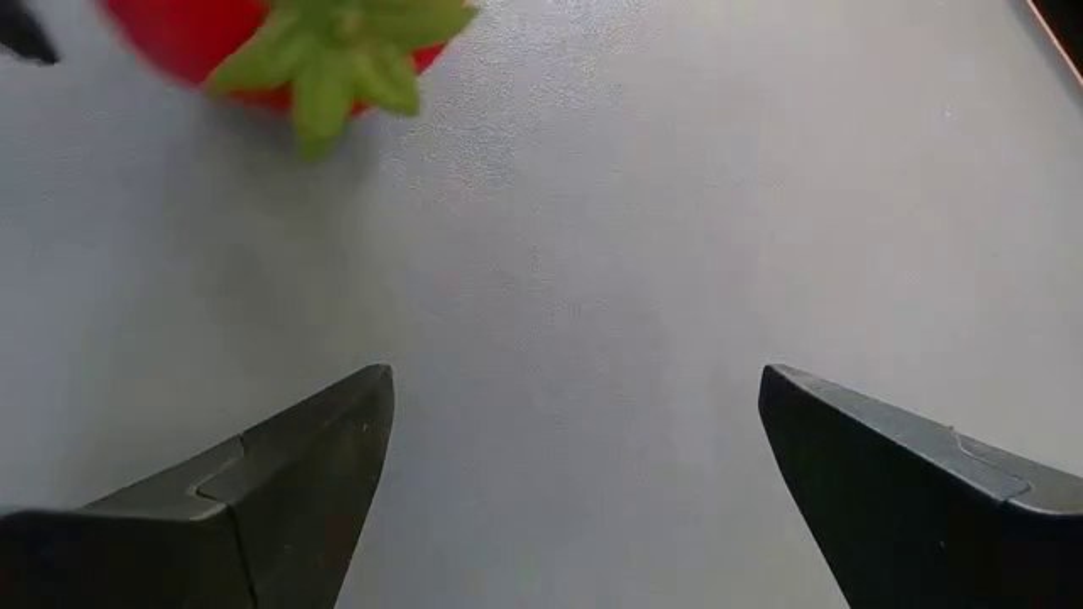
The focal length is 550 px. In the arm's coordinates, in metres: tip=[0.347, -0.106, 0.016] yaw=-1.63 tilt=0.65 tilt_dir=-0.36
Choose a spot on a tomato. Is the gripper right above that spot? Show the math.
Tomato: pixel (290, 41)
Going straight down, the gripper lands at: (563, 409)
Error right in the picture ≈ -0.058 m
Error up in the picture ≈ 0.055 m
Picture right, in the arm's axes = (cos(yaw), sin(yaw)) = (cos(-1.63), sin(-1.63)) = (-0.059, -0.998)
Picture up, in the arm's axes = (-sin(yaw), cos(yaw)) = (0.998, -0.059)
Move = error right × picture right + error up × picture up = -0.058 × (-0.059, -0.998) + 0.055 × (0.998, -0.059) = (0.058, 0.055) m
Target = tip + move = (0.347, -0.106) + (0.058, 0.055) = (0.405, -0.051) m
Length of the move = √(0.058² + 0.055²) = 0.080 m
Lined up (within 0.02 m)? 0.080 ≥ 0.02, so no
